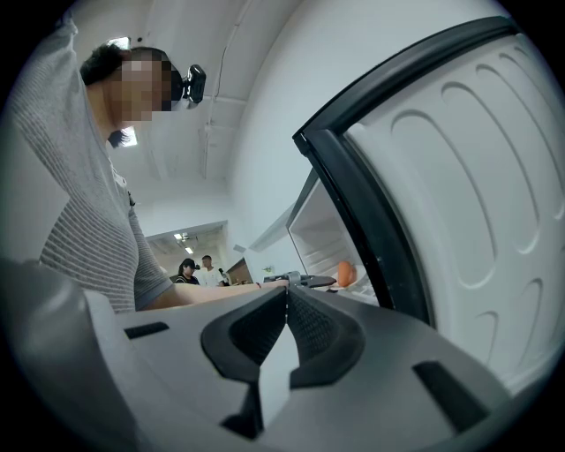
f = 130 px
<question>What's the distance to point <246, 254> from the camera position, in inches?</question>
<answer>The distance from the camera to point <246, 254> is 91.1 in.</answer>
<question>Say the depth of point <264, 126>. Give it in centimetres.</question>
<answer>The estimated depth of point <264, 126> from the camera is 118.8 cm.</answer>
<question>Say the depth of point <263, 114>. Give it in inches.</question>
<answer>Along the camera's viewing axis, point <263, 114> is 45.4 in out.</answer>
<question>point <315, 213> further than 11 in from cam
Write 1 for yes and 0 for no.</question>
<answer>1</answer>
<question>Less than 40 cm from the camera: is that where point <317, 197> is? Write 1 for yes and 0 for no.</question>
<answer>1</answer>
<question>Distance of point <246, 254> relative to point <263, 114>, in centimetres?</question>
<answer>A straight line from point <263, 114> to point <246, 254> would be 210.3 cm long.</answer>
